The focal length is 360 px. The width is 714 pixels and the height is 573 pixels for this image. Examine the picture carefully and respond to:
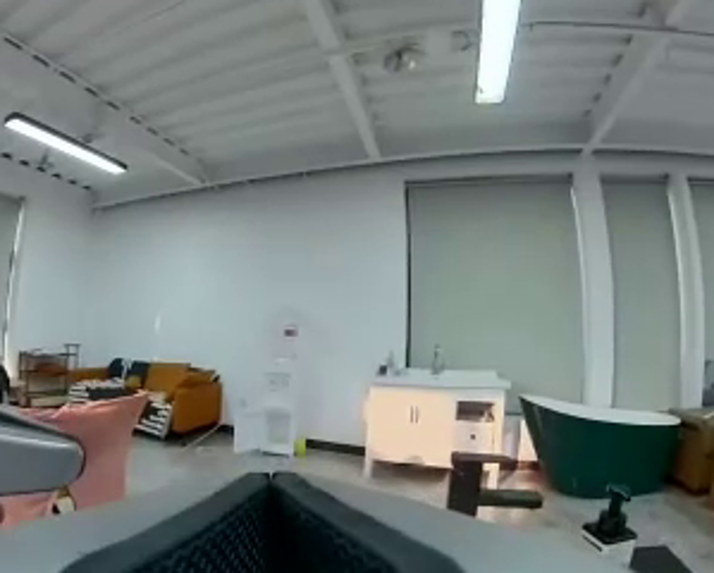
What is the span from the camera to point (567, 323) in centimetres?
305.6

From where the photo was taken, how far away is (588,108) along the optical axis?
266.2 centimetres

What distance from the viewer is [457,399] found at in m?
2.582

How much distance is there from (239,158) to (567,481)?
3994mm

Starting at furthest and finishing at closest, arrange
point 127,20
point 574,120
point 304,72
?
point 574,120, point 304,72, point 127,20

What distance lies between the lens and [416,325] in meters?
3.285

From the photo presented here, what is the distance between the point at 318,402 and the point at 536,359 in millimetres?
1935

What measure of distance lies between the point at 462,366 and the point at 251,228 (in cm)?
242.5

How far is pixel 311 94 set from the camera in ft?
8.390

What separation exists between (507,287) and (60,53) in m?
3.870

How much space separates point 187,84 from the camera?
7.445ft

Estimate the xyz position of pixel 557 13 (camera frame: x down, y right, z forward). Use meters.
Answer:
(-1.525, 1.214, 1.751)

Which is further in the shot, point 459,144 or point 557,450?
point 459,144

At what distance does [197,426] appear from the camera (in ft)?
9.995

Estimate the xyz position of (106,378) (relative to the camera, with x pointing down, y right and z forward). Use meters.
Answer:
(1.112, -2.933, 3.559)

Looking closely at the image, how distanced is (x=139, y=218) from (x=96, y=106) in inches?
77.21

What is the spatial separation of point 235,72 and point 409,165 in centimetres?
180.7

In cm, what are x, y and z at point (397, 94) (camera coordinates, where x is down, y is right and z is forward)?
(-143.6, 34.6, 261.2)

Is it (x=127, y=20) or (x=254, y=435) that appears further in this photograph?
(x=254, y=435)

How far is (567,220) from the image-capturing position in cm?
316.7

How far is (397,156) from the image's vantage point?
316.7 cm

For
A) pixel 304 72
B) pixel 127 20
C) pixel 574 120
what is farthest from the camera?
pixel 574 120
